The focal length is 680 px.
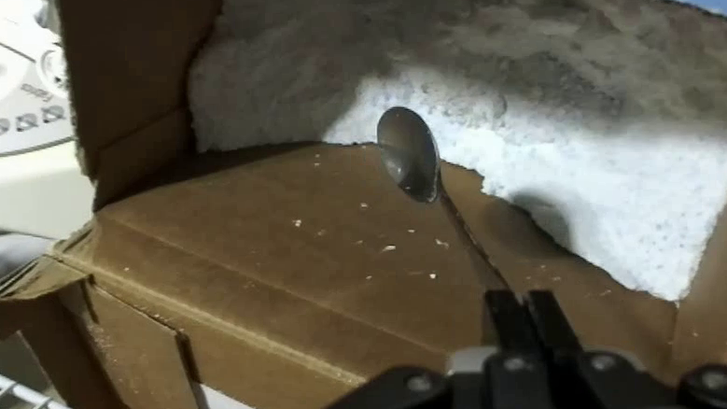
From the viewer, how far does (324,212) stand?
0.37m

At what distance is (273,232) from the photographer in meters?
0.35

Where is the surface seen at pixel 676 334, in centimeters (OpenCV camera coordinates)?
(14.2, 5.9, 30.0)

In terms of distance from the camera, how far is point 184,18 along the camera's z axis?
0.37m

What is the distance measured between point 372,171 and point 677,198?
0.17 m

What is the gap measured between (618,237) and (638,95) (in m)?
0.07

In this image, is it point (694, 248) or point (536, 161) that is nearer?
point (694, 248)

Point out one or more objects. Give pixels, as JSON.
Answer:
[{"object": "silver spoon", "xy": [410, 153]}]

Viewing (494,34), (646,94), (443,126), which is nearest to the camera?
(646,94)

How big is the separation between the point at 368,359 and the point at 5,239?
2.851 ft

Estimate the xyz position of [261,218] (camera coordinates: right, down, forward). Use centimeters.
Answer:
(-5.3, 0.8, 36.3)

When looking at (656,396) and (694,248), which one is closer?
(656,396)

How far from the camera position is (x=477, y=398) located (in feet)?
0.40

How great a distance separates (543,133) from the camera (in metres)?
0.39

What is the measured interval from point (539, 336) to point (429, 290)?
0.609 ft

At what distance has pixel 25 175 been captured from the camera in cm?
58.9

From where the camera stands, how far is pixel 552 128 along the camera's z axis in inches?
15.21

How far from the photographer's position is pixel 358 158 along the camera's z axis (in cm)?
42.7
